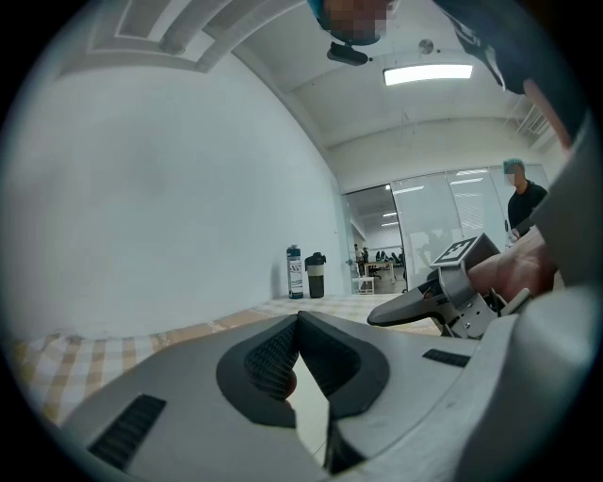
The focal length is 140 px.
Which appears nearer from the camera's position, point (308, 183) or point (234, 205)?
point (234, 205)

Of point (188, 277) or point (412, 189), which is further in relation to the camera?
point (412, 189)

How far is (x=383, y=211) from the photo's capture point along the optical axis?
3.142 metres

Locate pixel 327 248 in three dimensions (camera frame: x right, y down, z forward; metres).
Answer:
(0.259, 0.075, 1.365)

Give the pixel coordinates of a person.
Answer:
(519,198)

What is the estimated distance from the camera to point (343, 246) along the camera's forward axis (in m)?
1.945

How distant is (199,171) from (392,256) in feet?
14.729

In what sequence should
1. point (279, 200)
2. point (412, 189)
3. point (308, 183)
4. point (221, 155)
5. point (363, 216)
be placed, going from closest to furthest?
point (221, 155) → point (279, 200) → point (308, 183) → point (412, 189) → point (363, 216)

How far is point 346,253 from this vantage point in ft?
6.602

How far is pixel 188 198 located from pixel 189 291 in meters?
0.274

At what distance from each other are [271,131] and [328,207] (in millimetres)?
1005

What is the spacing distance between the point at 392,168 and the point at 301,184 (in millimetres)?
2138

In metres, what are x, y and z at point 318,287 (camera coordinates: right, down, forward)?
(0.080, 0.209, 0.605)

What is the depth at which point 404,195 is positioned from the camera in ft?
6.752

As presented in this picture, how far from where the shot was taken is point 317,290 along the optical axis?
0.602m

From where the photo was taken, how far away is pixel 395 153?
6.862 feet

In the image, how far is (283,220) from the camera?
78.2cm

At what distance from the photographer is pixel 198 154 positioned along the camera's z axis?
0.379 m
